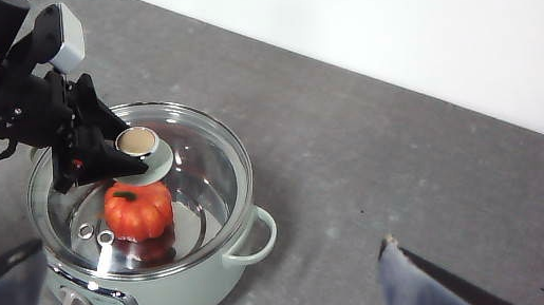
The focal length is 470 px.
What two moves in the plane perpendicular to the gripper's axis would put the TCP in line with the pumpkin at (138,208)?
left: 8.3 cm, then down: 16.9 cm
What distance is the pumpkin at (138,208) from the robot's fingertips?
around 40.4 cm
